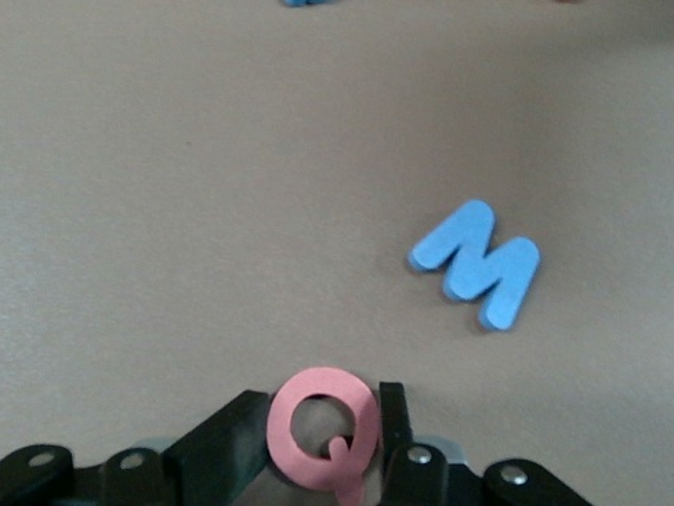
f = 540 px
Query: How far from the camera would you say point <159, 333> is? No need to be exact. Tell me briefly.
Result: 159 mm.
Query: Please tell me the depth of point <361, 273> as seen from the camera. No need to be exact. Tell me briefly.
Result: About 171 mm from the camera.
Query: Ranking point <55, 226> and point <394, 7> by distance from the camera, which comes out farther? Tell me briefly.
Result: Point <394, 7> is the more distant one.
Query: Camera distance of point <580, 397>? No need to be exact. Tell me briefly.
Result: 172 mm or so.
